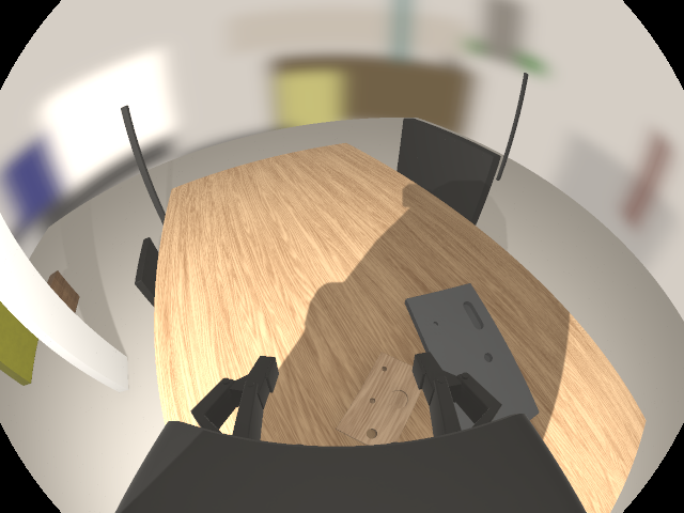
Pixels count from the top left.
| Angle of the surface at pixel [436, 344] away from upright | 90° |
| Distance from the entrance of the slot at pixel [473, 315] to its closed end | 0.7 cm |
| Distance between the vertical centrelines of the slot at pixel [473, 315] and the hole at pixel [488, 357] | 5.9 cm |
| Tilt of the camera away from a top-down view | 45° |
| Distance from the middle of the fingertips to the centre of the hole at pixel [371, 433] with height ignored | 4.8 cm |
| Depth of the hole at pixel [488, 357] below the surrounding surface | 0.6 cm |
